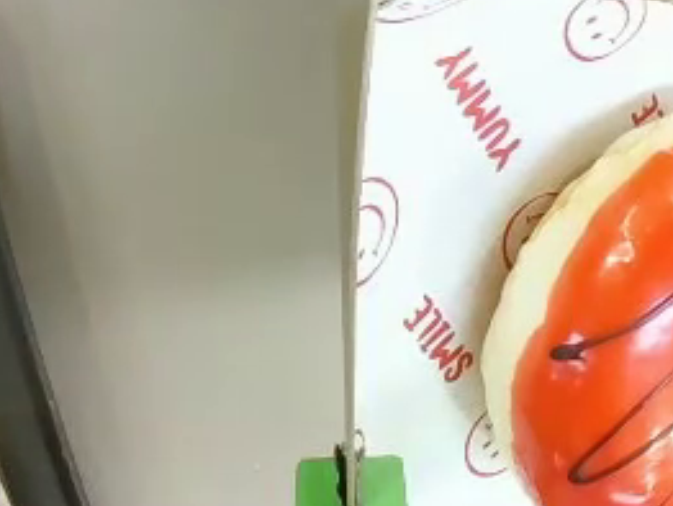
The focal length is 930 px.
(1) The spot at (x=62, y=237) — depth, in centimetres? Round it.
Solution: 39 cm
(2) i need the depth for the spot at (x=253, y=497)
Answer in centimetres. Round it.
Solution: 44 cm
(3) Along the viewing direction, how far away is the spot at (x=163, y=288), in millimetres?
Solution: 400 mm
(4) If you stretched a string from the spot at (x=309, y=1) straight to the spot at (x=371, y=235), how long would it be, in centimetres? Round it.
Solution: 25 cm
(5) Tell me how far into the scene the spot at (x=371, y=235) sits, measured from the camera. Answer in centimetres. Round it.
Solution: 14 cm
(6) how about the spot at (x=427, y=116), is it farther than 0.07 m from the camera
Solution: yes
